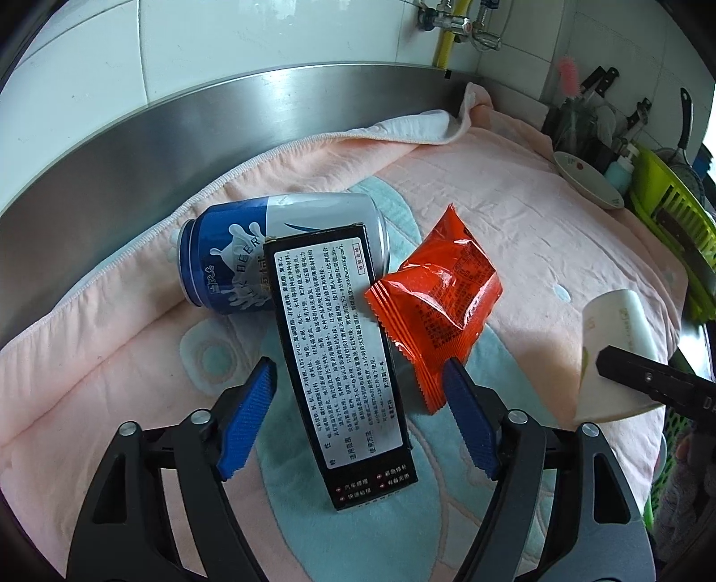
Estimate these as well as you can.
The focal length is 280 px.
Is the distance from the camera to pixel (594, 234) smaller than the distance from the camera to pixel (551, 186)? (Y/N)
Y.

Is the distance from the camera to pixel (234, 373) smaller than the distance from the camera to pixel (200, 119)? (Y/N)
Y.

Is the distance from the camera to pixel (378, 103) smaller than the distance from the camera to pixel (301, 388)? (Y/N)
N.

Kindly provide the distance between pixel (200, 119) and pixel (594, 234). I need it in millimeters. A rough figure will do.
Roughly 478 mm.

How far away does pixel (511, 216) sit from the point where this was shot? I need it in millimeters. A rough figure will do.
Roughly 267 mm.

